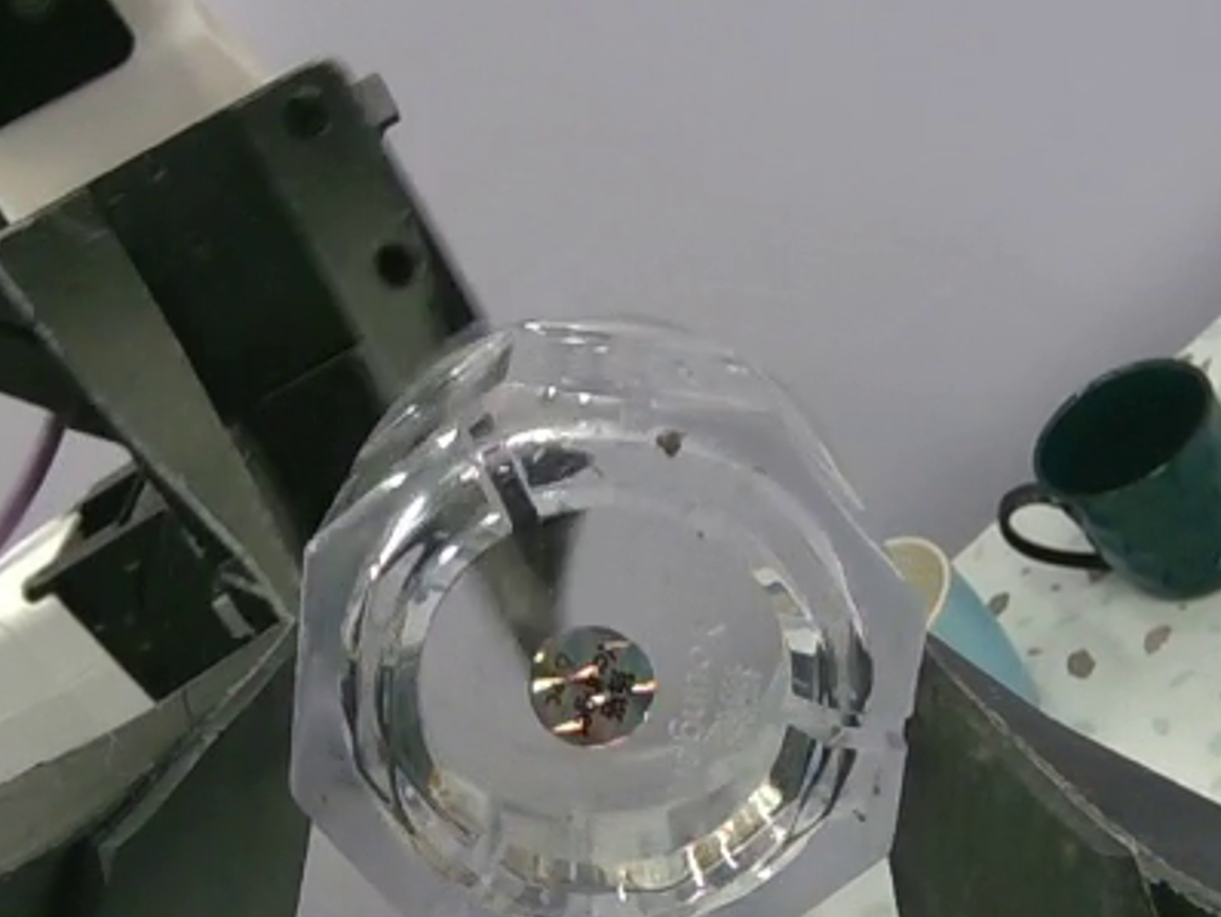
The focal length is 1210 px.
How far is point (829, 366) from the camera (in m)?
0.706
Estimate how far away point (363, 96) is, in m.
0.224
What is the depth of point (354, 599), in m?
0.118
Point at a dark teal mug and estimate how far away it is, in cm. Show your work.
Location: (1142, 507)
Edge pixels: (1070, 399), (1190, 595)
Size in pixels = √((1190 − 1070)² + (595 − 399)²) = 230 px
Actual size ≈ 11.1 cm
Depth = focal length × actual size / size in pixels = 1210 × 11.1 / 230 = 58.4 cm
